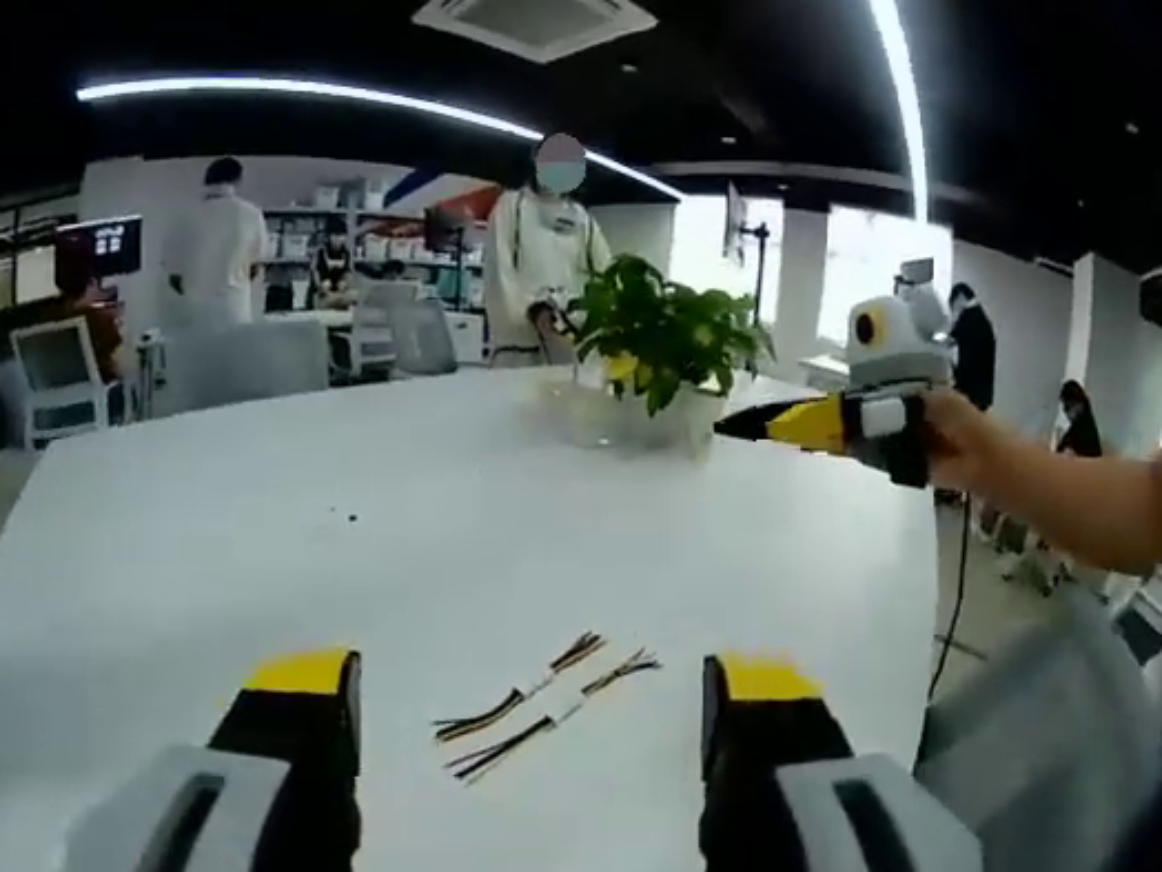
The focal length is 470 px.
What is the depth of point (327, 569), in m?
0.410
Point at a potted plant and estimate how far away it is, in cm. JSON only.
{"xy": [668, 342], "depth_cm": 74.3}
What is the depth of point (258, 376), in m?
1.016
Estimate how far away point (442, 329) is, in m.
2.782
